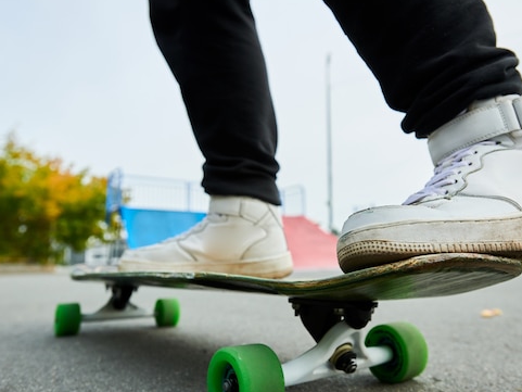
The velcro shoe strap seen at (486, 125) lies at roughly 69cm from the camera.
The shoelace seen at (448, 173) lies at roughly 69cm from the camera.
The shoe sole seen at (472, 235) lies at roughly 63cm from the camera.
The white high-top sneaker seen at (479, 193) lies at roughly 66cm from the camera.
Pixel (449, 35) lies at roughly 68cm from the camera.
